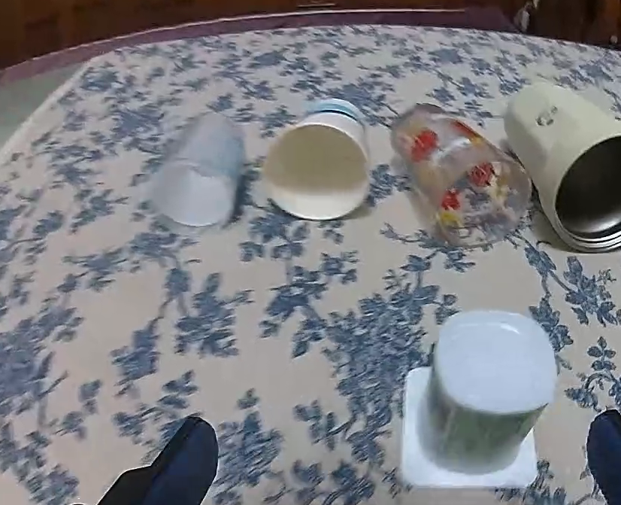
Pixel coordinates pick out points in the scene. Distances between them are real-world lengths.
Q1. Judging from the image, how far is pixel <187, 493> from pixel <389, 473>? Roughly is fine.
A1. About 5 inches.

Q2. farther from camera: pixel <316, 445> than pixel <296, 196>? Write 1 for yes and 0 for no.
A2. 0

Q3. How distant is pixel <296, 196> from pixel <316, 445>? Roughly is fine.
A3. Close to 7 inches.

